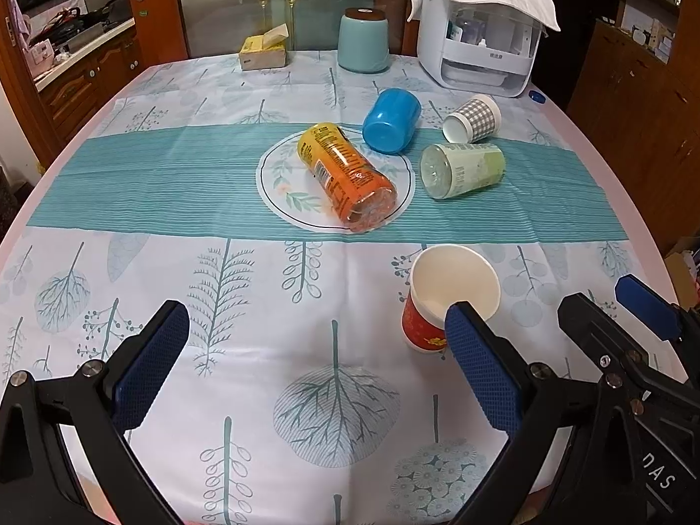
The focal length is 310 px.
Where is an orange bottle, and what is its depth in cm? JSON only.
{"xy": [360, 193], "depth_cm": 28.5}
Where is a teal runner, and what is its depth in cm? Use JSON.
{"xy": [186, 182], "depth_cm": 38.3}
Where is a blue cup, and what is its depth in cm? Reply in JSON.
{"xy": [388, 128], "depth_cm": 38.1}
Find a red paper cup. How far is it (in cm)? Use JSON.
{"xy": [446, 274], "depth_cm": 20.6}
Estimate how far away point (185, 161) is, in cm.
41.2
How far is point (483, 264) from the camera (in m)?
0.207
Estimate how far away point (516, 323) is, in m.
0.246
